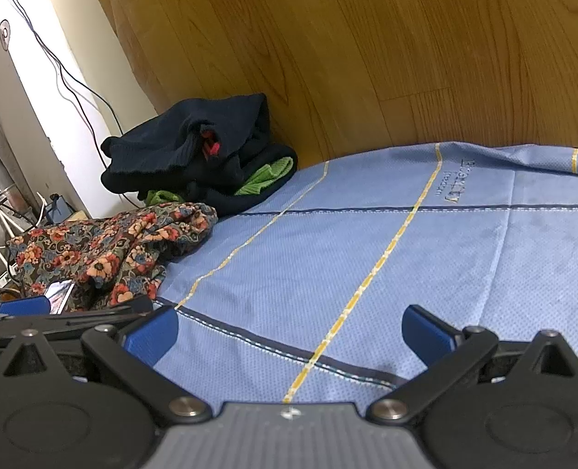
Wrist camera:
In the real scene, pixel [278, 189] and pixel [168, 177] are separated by 6 inches, point to point.
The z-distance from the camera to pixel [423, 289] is 7 inches.
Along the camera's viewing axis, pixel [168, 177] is 16 inches out.
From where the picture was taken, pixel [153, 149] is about 17 inches away.
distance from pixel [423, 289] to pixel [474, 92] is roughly 9 inches
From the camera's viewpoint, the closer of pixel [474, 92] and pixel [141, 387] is pixel [141, 387].
